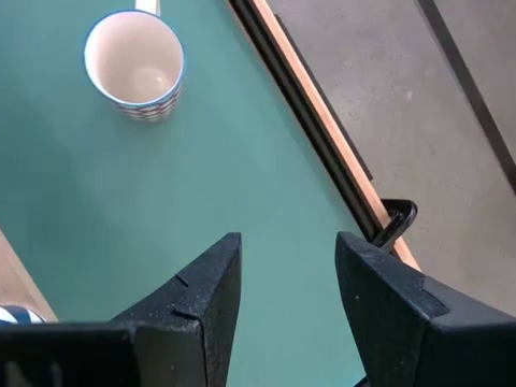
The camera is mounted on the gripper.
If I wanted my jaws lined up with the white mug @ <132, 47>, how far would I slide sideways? Approximately 5.7 in to the left.
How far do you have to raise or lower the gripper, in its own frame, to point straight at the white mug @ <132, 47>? The gripper should go 2.8 in up.
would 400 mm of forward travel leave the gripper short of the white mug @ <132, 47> no
